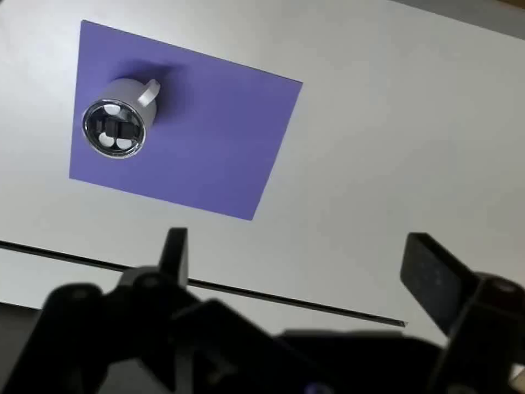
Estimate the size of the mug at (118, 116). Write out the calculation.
Physical size ≈ 11.8 cm
Edges: (102, 154), (135, 79)
Size in the image = √((135 - 102)² + (154 - 79)²) = 82 px
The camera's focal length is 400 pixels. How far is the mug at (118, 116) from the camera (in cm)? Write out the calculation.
Distance = focal length × physical size / size in the image = 400 × 11.8 / 82 = 57.6 cm
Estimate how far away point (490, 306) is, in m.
0.099
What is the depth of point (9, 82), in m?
0.603
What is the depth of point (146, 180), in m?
0.693
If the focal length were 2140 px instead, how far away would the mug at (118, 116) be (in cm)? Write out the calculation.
Distance = focal length × physical size / size in the image = 2140 × 11.8 / 82 = 308.0 cm
